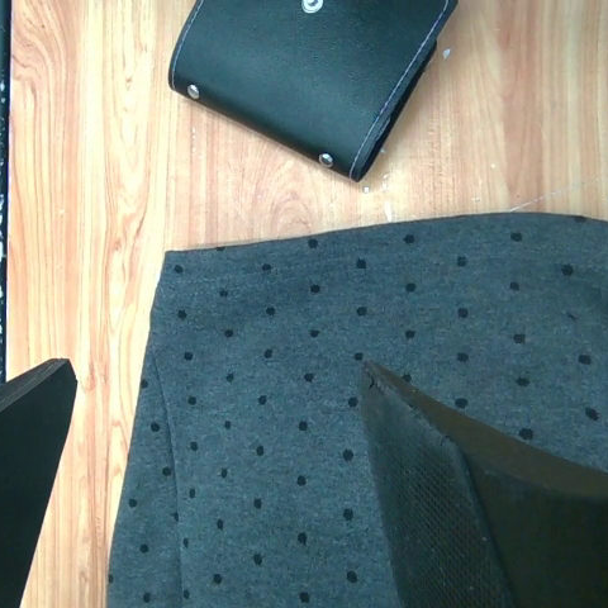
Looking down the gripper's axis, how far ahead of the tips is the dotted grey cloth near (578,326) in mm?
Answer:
43 millimetres.
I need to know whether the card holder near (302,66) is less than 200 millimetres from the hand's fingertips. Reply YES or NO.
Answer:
YES.
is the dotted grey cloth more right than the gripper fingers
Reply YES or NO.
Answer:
YES.
